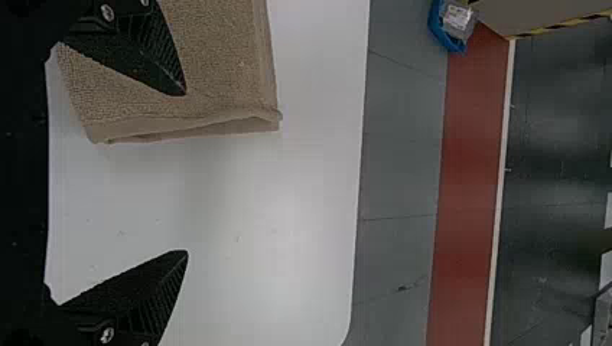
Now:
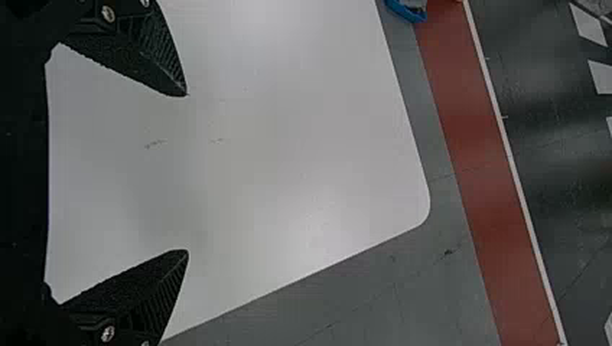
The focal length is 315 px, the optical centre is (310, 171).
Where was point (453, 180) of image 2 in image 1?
[433, 221]
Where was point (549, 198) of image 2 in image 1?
[521, 257]
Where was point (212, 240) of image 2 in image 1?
out of view
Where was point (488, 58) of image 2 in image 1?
[514, 106]
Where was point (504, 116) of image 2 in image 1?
[507, 168]
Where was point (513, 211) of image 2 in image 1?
[481, 262]
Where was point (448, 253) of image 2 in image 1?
[402, 288]
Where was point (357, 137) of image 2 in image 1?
[280, 270]
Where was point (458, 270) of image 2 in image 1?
[406, 307]
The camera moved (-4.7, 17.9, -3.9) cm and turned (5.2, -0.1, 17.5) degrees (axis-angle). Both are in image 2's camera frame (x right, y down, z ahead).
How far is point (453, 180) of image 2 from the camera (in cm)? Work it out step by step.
In image 1: (433, 221)
Lens distortion: small
Without the rotation = (433, 221) rotated by (-5.2, 0.1, -17.5) degrees = (449, 210)
Disparity in y = 210 − 180 = 30 px
Pixels from centre = 210 − 171 = 39 px
Depth = (focal length × move down − pixels from centre × move ahead) ÷ disparity = (315 × 17.9 − 39 × (-3.9)) ÷ 30 = (5638.5 − (-152.1)) ÷ 30 = 5790.6 ÷ 30 = 193.0 cm
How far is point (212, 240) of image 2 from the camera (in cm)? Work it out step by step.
In image 1: out of view, so can't triangulate
Depth ≈ 24.7 cm
